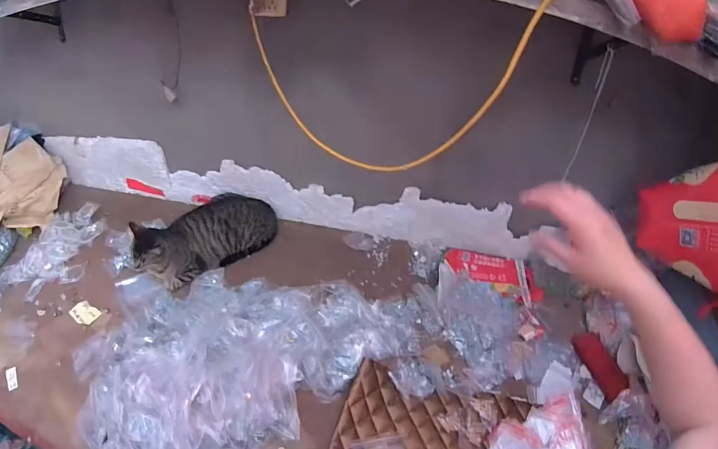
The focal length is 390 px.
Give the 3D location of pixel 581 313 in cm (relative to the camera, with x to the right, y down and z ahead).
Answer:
(63.8, 25.4, 97.3)

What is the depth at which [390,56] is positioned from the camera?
31.37 inches

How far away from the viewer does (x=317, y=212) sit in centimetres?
114.5

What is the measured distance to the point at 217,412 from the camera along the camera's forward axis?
67.0cm

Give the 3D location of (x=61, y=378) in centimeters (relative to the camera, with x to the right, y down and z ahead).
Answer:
(-72.9, 38.0, 70.1)

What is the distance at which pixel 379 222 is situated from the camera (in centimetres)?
114.9

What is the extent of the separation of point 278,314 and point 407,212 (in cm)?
46.4

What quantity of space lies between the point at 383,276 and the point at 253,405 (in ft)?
1.618

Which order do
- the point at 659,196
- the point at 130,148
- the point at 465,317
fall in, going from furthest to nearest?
the point at 130,148
the point at 465,317
the point at 659,196

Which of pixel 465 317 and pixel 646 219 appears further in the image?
pixel 465 317

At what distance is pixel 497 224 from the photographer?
3.502 feet

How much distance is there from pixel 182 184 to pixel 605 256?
3.858ft

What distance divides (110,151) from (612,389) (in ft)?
5.484

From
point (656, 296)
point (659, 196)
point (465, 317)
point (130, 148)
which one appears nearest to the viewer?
point (656, 296)

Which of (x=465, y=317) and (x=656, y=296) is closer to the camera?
(x=656, y=296)

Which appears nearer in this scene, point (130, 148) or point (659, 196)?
point (659, 196)

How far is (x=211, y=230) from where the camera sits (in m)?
0.987

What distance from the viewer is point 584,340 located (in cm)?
89.4

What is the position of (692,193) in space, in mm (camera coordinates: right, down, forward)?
(718, -65, 612)

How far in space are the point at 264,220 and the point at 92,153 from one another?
2.380 feet

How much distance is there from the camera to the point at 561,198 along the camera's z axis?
0.384 metres

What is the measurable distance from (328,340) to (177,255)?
0.445 metres

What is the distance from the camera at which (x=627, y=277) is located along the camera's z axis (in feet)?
1.062
